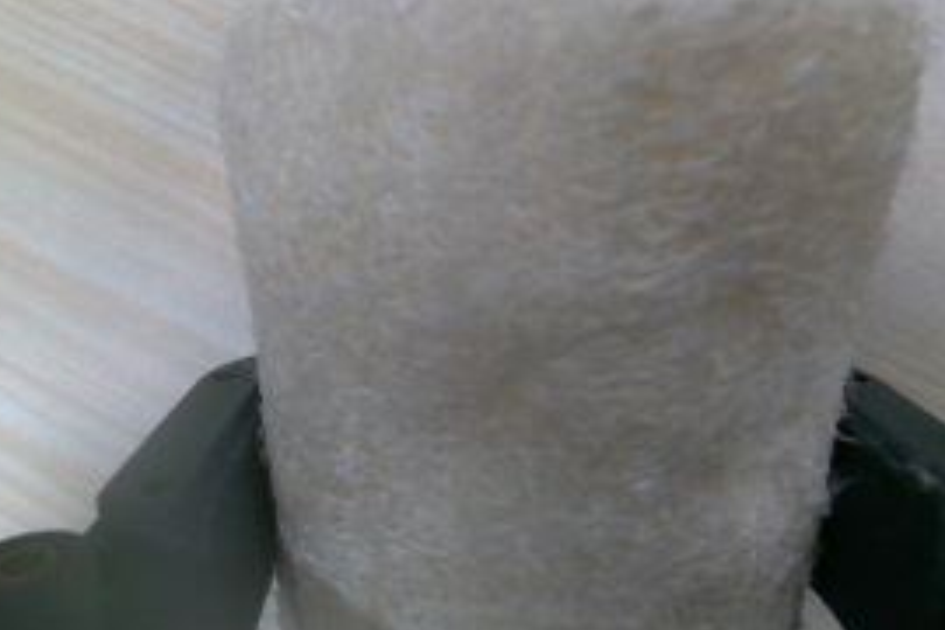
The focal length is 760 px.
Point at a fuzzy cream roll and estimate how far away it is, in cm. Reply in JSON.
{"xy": [568, 162], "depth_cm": 5.2}
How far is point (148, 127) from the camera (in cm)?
12.6
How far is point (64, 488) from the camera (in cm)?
14.7
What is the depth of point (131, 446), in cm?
14.2
